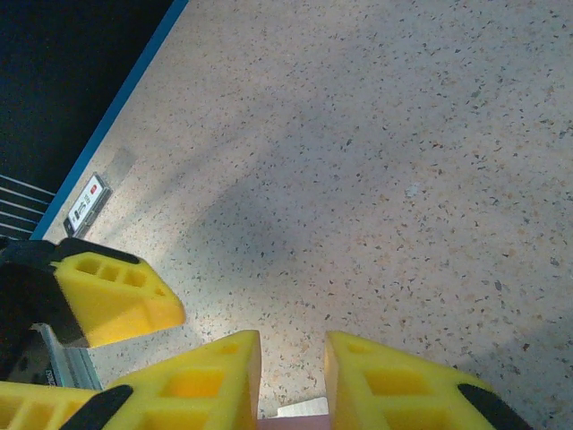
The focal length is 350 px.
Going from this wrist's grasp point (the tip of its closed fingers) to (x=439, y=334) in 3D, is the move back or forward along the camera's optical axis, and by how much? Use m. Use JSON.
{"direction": "forward", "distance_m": 0.089}

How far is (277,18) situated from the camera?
364 mm

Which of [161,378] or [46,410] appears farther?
[46,410]

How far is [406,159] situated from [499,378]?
0.431 ft

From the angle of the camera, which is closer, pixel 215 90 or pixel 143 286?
pixel 143 286

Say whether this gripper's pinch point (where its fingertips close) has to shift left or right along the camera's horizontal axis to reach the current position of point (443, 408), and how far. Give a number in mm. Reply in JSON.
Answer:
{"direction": "right", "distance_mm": 24}

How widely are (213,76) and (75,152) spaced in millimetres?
324

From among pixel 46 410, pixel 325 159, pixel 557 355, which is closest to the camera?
pixel 46 410

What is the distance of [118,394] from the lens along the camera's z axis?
0.060m

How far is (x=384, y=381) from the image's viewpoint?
71 millimetres

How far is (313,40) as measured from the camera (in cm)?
31.9

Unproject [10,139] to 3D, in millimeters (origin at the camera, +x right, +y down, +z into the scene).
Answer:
(-409, -117, 510)

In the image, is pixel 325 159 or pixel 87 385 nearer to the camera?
pixel 325 159

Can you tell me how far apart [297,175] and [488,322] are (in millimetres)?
162

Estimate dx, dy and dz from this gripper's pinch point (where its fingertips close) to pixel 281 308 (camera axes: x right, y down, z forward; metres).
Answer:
(-0.006, 0.027, 0.148)

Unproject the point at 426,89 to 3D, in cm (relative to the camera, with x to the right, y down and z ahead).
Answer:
(9.4, -8.8, 23.5)

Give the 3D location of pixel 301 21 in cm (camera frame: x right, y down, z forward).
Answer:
(1.3, -19.1, 33.9)

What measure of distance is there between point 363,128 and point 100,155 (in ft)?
1.333

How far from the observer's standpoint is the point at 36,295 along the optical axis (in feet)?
0.554

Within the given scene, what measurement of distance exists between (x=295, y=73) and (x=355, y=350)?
0.945 feet

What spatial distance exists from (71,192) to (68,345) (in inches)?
15.46

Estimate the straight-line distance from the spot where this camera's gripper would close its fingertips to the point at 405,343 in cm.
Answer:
12.0

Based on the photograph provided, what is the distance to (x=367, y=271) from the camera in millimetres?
215

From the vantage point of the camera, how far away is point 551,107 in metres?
0.188

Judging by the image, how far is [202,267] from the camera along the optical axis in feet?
0.982

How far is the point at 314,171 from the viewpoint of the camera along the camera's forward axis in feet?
0.874

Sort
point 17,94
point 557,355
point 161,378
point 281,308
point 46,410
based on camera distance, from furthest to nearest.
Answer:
point 17,94, point 281,308, point 557,355, point 46,410, point 161,378
